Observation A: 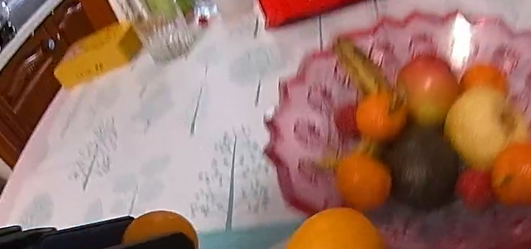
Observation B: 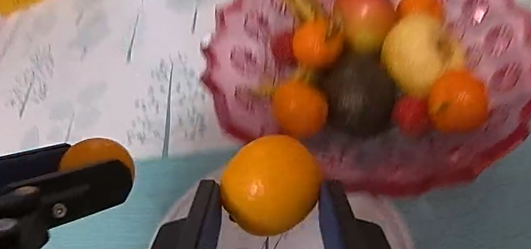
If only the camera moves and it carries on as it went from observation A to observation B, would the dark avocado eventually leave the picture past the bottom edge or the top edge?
the top edge
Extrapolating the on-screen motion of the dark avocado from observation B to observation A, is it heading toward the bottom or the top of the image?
the bottom
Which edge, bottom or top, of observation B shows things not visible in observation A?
bottom
